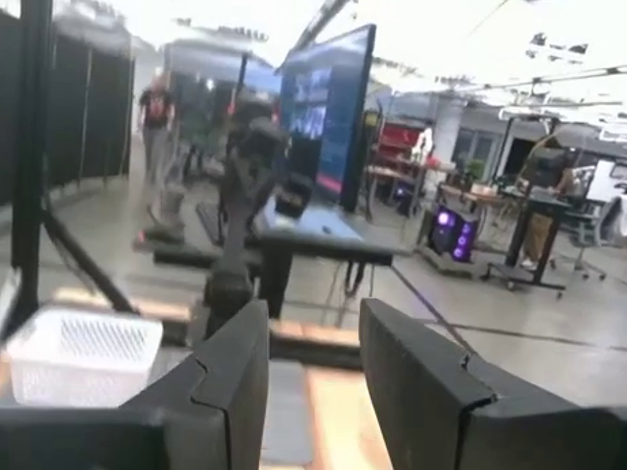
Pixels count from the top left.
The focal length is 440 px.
Depth reading at the surface at 70,164? A rough figure will do. 4.1 meters
How far back from the lens is the surface at 142,32? A rough figure will do. 4.4 meters
In this image, is the surface at 323,136 over 0.9 meters away from the camera? (Y/N) Y
Say the depth of the surface at 380,297. A rough figure will do. 3.8 meters
Report the depth value at the surface at 465,81. A rough figure will do. 5.3 meters
How far away from the viewer does the surface at 455,194 sit? A rough figure will do. 5.3 meters
From the camera, how far is the surface at 521,38? A rough figure will do. 5.0 meters
Quick check: how far is the surface at 380,297 from the surface at 142,32? A rough figure will do. 3.6 meters
